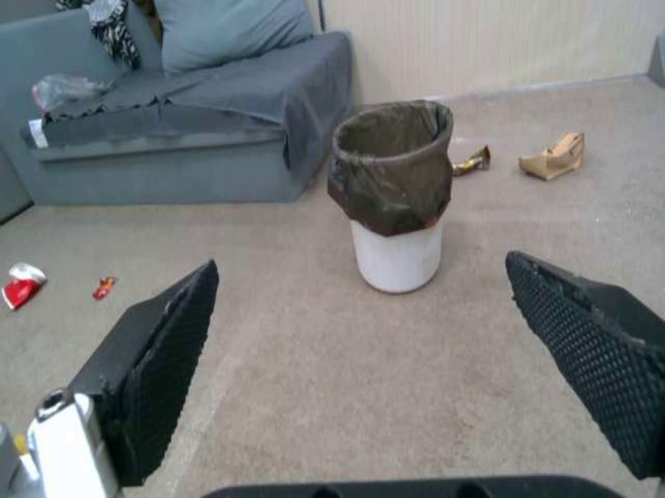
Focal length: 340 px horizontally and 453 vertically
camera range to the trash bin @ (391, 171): 59.4 centimeters
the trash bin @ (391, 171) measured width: 23.5 centimeters
